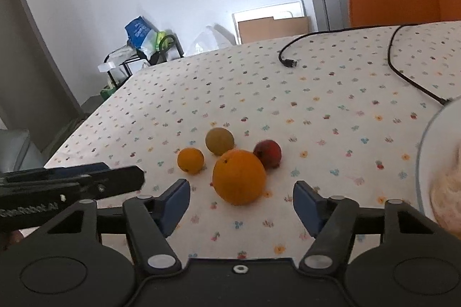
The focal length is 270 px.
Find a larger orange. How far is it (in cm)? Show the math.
Pixel: (239, 177)
Opposite edges: (223, 154), (254, 200)
Size in the image = √((254 − 223)² + (200 − 154)²) = 55 px
Actual size ≈ 4.1 cm
Distance from the camera = focal length × actual size / size in the image = 270 × 4.1 / 55 = 20.1 cm
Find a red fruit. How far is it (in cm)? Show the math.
Pixel: (267, 150)
Opposite edges: (260, 141), (279, 165)
Size in the image = √((279 − 260)² + (165 − 141)²) = 31 px
Actual size ≈ 2.5 cm
Distance from the camera = focal length × actual size / size in the image = 270 × 2.5 / 31 = 21.8 cm
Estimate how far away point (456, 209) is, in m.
0.104
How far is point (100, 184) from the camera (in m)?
0.139
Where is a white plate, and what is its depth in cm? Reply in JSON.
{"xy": [456, 119], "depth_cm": 15.3}
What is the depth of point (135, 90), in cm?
46.3
